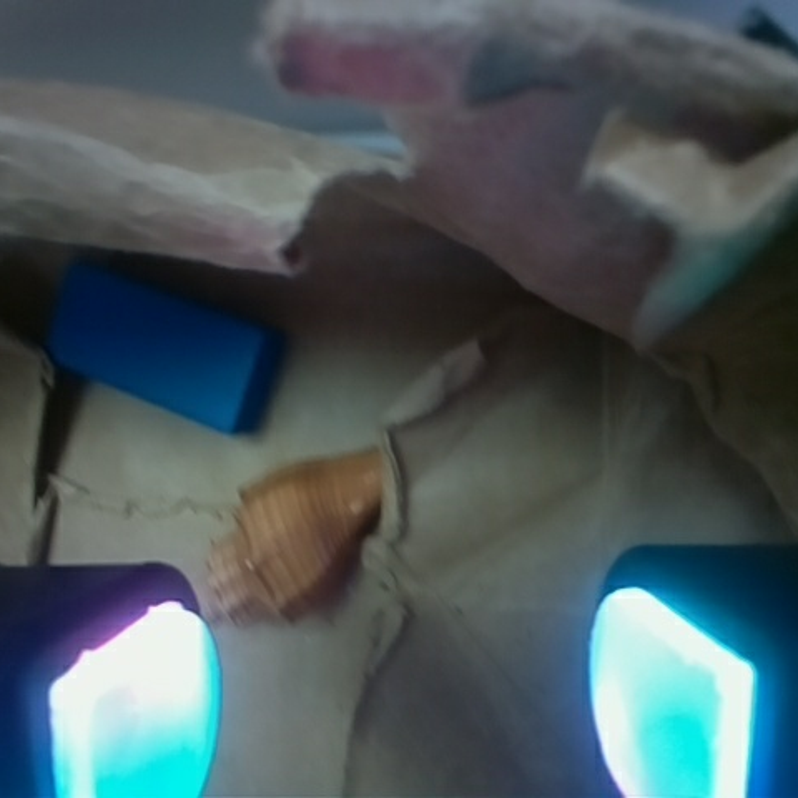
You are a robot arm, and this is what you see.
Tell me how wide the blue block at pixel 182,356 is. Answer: 2.8 cm
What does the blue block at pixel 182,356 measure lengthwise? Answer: 6.4 cm
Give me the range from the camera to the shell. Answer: 12.8 cm
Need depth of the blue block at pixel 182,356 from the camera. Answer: 14.4 cm
